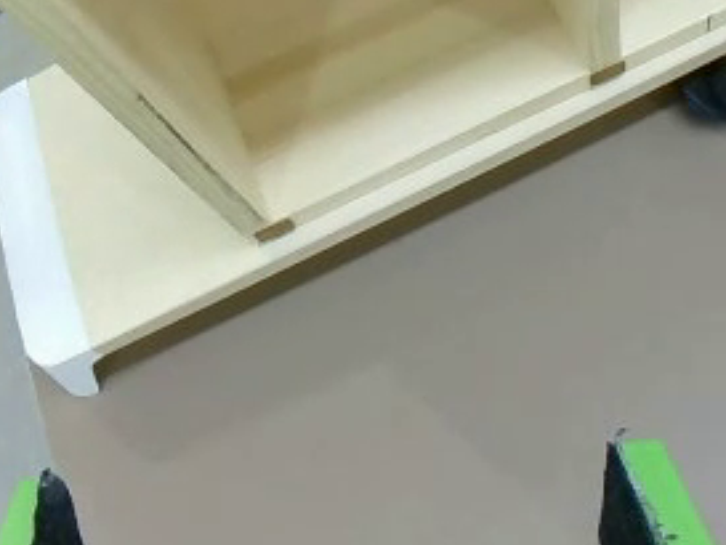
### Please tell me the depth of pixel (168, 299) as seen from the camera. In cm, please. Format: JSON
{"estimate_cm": 51.0}

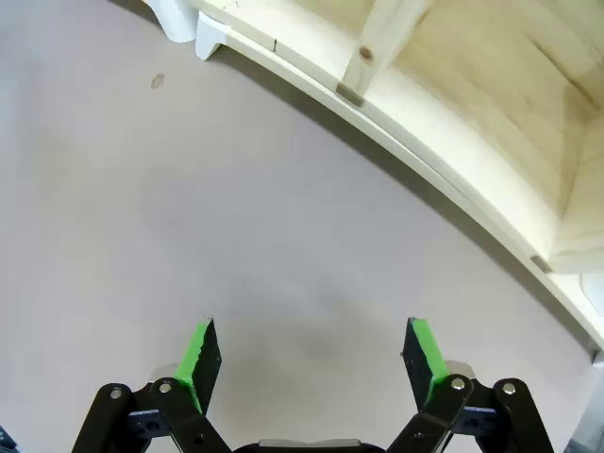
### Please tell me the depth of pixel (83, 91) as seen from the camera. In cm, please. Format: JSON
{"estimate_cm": 25.0}

